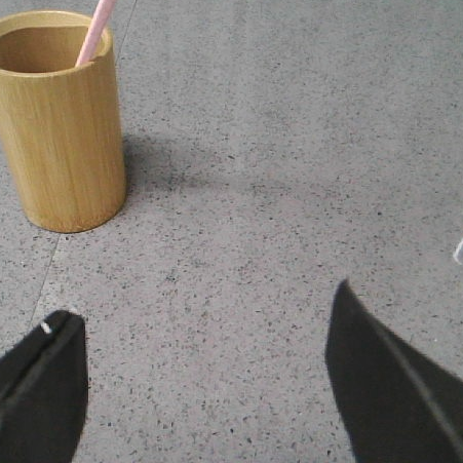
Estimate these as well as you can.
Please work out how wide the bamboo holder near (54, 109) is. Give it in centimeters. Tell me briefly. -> Just about 8 cm.
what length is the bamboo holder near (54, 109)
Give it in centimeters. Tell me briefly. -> Around 15 cm, longest side.
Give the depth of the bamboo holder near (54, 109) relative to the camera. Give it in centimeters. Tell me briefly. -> I'd estimate 29 cm.
